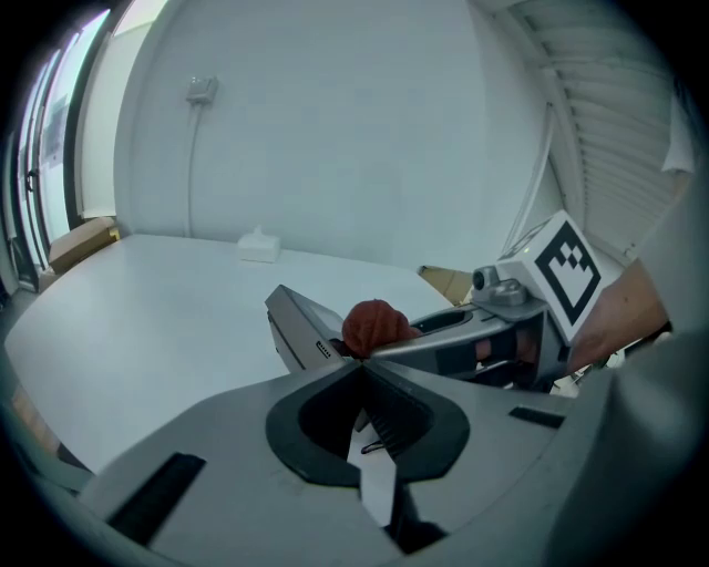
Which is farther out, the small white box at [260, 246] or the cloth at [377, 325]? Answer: small white box
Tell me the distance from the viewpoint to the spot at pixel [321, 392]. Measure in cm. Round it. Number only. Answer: 7
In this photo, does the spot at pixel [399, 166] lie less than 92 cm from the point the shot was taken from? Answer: yep
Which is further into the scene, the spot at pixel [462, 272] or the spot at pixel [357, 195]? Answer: spot at pixel [462, 272]
